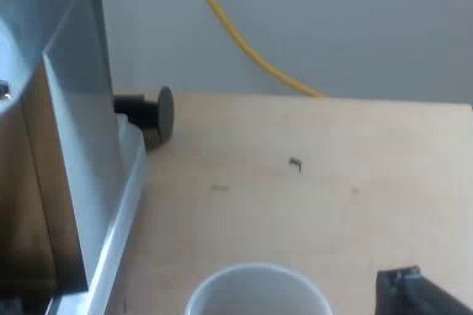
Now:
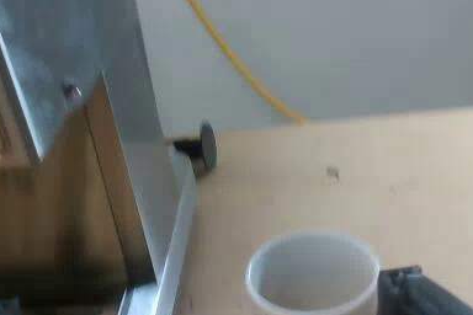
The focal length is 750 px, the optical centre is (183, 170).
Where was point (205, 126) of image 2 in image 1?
[164, 91]
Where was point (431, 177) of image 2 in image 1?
[400, 182]
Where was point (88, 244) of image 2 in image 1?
[13, 241]
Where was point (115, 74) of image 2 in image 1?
[60, 57]
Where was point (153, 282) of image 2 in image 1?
[84, 290]
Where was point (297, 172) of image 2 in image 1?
[258, 157]
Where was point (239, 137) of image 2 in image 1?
[200, 104]
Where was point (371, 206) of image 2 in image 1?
[332, 208]
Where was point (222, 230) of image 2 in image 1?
[169, 218]
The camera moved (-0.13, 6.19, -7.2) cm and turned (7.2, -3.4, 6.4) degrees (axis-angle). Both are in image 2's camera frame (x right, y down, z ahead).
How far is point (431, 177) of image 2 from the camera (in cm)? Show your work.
Same point in image 1: (400, 182)
Lens distortion: small
Corrected for the turn = (400, 182) rotated by (-7.2, 3.4, -6.4) degrees = (456, 250)
Shift in y = 250 - 177 = 73 px
Pixels from centre = 250 - 170 = 80 px
Depth = (focal length * move down - pixels from centre * move ahead) / shift = (750 * 6.19 - 80 * (-7.2)) / 73 = (4642.5 - (-576)) / 73 = 5218.5 / 73 = 71.5 cm
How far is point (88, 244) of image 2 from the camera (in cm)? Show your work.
Same point in image 1: (13, 241)
Lens distortion: small
Corrected for the turn = (13, 241) rotated by (-7.2, 3.4, -6.4) degrees = (70, 353)
Shift in y = 353 - 244 = 109 px
Pixels from centre = 353 - 170 = 183 px
Depth = (focal length * move down - pixels from centre * move ahead) / shift = (750 * 6.19 - 183 * (-7.2)) / 109 = (4642.5 - (-1317.6)) / 109 = 5960.1 / 109 = 54.7 cm
